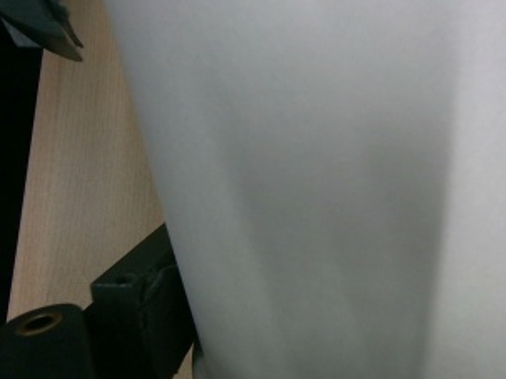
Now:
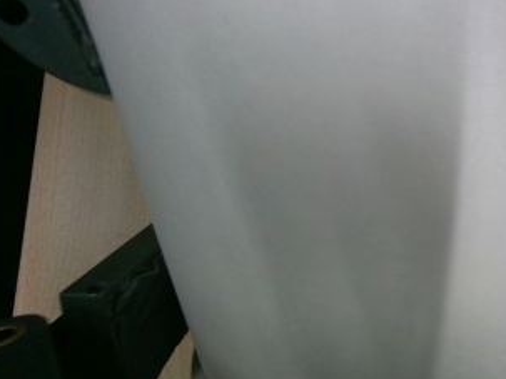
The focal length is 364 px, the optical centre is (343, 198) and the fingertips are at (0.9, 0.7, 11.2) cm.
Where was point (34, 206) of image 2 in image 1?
[30, 195]
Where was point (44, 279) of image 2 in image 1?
[40, 265]
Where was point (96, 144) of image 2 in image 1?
[90, 137]
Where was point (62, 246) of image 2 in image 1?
[58, 233]
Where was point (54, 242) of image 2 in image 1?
[50, 230]
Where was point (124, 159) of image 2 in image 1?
[118, 152]
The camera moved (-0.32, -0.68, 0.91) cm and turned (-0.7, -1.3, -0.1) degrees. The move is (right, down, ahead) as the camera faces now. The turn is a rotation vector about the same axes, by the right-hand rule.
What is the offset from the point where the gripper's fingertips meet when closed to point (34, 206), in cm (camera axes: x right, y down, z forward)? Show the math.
Same point in image 1: (30, 195)
Lens distortion: small
With the camera's turn undone = (30, 195) rotated by (0.7, 1.3, 0.1) degrees = (44, 190)
Shift in y = 190 − 206 = -16 px
Pixels from centre = 190 − 198 = -8 px
Depth = (focal length × move down − pixels from centre × move ahead) ÷ shift = (364 × (-0.68) − (-8) × 0.91) ÷ (-16) = (-247.52 − (-7.28)) ÷ (-16) = -240.24 ÷ (-16) = 15.0 cm
Right of the camera ≈ -12.9 cm
Down from the camera ≈ 0.3 cm
From the fingertips = (right, down, depth) − fingertips = (-12.9, 0.3, 15.0) − (0.9, 0.7, 11.2) = (-13.8, -0.4, 3.8) cm
Between the fingers? no
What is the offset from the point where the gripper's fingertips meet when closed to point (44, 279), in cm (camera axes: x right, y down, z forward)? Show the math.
Same point in image 1: (40, 265)
Lens distortion: small
With the camera's turn undone = (40, 265) rotated by (0.7, 1.3, 0.1) degrees = (54, 259)
Shift in y = 259 − 279 = -20 px
Pixels from centre = 259 − 198 = 61 px
Depth = (focal length × move down − pixels from centre × move ahead) ÷ shift = (364 × (-0.68) − 61 × 0.91) ÷ (-20) = (-247.52 − 55.51) ÷ (-20) = -303.03 ÷ (-20) = 15.2 cm
Right of the camera = (x − centre x) × depth ÷ focal length = (44 − 343) × 15.2 ÷ 364 = -12.5 cm
Down from the camera = (y − centre y) × depth ÷ focal length = (279 − 198) × 15.2 ÷ 364 = 3.4 cm
From the fingertips = (right, down, depth) − fingertips = (-12.5, 3.4, 15.2) − (0.9, 0.7, 11.2) = (-13.4, 2.7, 4.0) cm
Between the fingers? no
